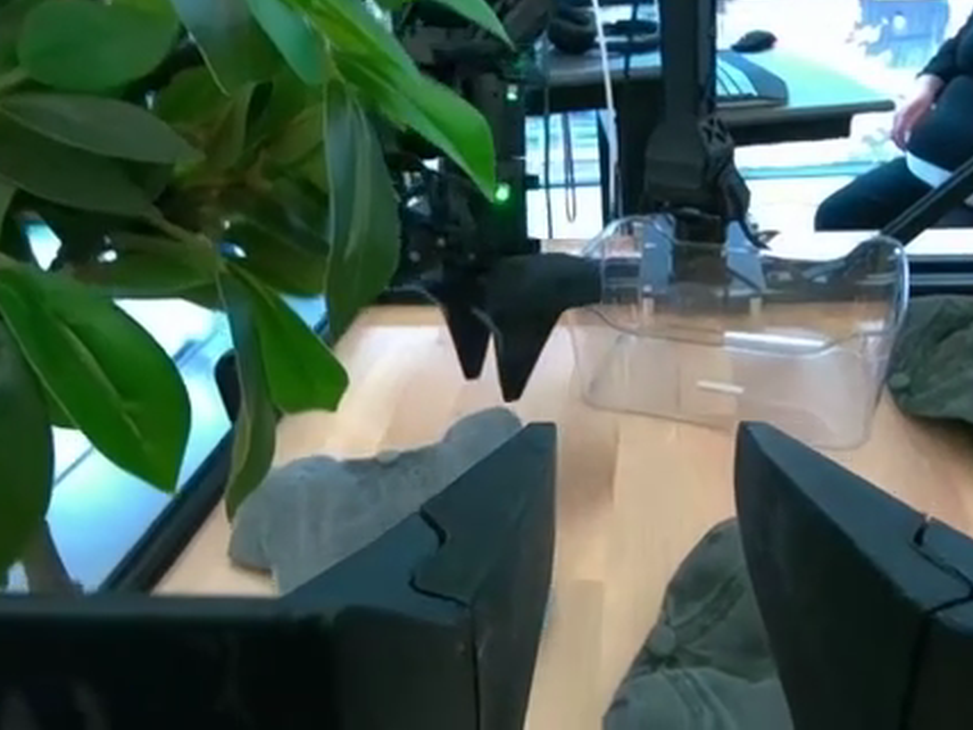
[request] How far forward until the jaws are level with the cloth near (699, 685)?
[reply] around 174 millimetres
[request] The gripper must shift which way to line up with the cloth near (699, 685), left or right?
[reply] right
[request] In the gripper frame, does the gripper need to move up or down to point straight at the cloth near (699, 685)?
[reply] down
